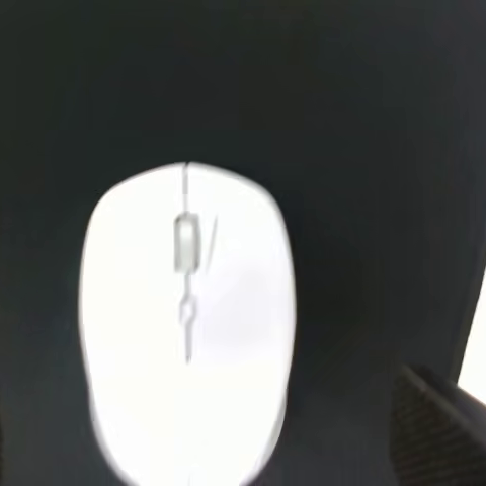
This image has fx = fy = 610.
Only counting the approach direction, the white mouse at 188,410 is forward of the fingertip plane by 6.6 cm.
